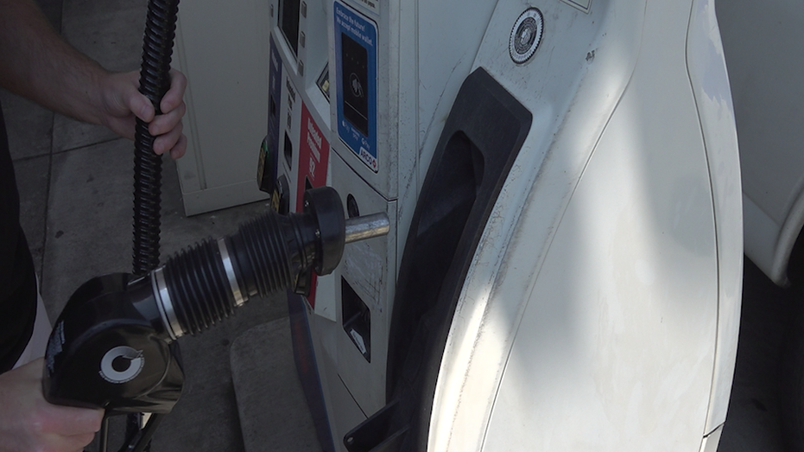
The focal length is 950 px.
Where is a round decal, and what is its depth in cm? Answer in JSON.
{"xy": [526, 35], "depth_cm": 102.6}
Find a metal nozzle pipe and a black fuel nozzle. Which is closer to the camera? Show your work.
Metal nozzle pipe: at (366, 227), depth: about 111.9 cm
Black fuel nozzle: at (186, 303), depth: about 98.6 cm
Compare the depths: 98.6 < 111.9
Answer: black fuel nozzle
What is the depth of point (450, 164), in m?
1.128
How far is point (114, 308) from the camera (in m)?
0.985
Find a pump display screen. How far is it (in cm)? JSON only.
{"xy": [355, 83], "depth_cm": 118.4}
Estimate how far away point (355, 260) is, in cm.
127.9
